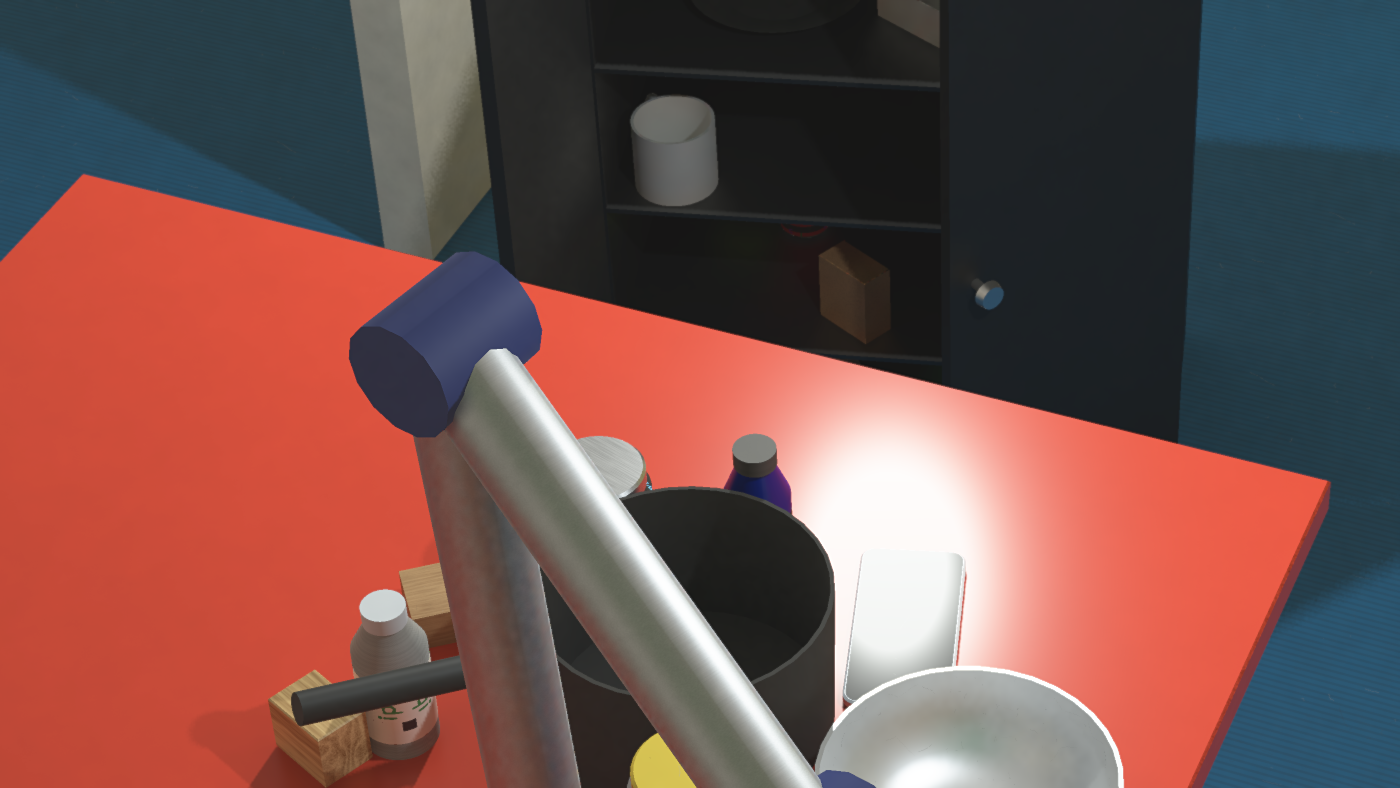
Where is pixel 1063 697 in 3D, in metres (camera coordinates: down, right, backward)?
(0.196, 0.235, -2.222)

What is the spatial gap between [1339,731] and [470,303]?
1891 mm

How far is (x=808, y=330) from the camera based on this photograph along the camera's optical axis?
3.566m

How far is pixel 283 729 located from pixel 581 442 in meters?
0.283

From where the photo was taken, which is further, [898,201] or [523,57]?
[898,201]

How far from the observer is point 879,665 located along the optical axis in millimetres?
2322

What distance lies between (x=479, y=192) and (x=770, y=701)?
76.14 inches

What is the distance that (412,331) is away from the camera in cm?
161.5

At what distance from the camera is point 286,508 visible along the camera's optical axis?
97.85 inches

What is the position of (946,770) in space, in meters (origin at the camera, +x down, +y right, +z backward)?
(0.246, 0.161, -2.247)

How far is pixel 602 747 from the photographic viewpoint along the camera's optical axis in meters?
2.211

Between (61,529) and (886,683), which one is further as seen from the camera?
(61,529)

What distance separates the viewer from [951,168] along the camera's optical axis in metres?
3.101

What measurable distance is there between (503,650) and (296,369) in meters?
0.898

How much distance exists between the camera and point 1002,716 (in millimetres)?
2248

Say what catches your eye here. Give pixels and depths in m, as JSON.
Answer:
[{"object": "phone", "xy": [903, 617], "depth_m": 2.356}, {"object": "block", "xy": [321, 740], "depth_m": 2.245}]

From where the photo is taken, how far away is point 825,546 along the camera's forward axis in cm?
242.6

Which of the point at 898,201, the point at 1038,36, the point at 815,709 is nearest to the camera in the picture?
the point at 815,709
